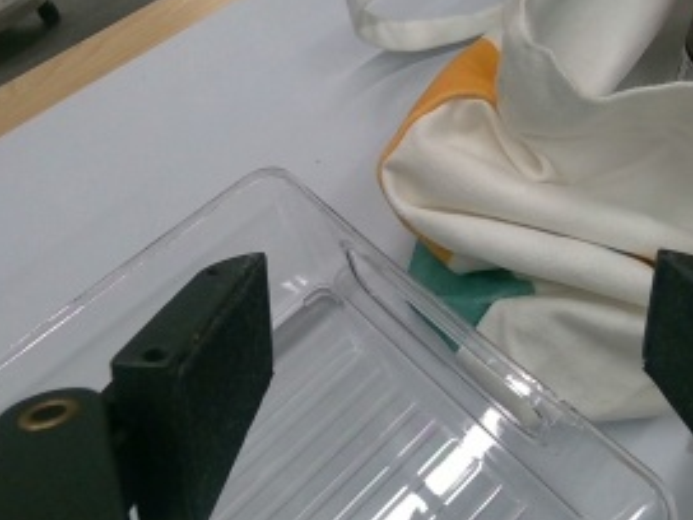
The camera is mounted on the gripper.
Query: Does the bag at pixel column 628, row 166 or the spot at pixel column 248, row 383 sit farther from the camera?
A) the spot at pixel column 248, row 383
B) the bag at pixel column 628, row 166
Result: B
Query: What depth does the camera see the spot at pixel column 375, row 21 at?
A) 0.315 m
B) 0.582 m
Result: A
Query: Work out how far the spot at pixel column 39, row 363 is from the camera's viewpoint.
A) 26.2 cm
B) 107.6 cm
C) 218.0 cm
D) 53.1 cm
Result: A
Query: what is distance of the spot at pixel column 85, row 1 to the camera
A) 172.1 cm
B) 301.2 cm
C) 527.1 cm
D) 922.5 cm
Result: A
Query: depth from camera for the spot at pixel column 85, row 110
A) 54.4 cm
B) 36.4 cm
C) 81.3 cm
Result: B
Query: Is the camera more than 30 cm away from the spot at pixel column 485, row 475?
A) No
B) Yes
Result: A
